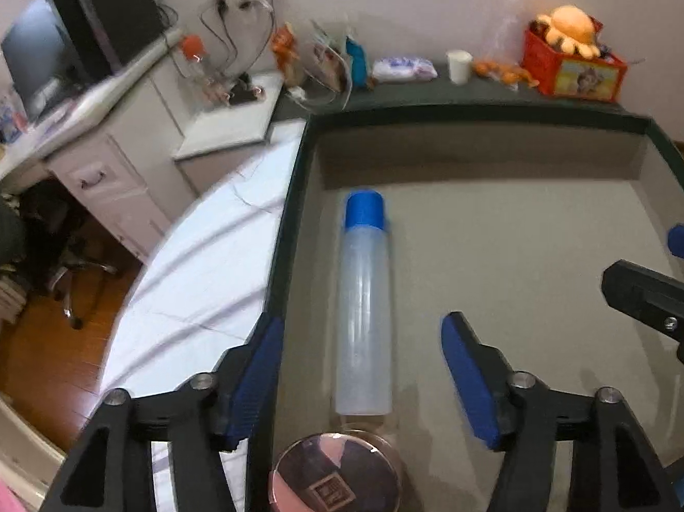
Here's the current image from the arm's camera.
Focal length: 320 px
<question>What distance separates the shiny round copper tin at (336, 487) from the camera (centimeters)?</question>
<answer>8.2 centimeters.</answer>
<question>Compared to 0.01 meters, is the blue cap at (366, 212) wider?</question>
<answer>Yes.</answer>
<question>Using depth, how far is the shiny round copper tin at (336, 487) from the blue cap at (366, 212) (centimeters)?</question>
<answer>13.9 centimeters.</answer>
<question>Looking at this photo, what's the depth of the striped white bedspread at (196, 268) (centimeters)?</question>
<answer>20.5 centimeters.</answer>
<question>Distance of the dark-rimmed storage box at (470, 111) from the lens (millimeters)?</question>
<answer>189 millimeters.</answer>
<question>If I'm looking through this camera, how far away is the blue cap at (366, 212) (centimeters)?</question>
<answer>18.0 centimeters.</answer>
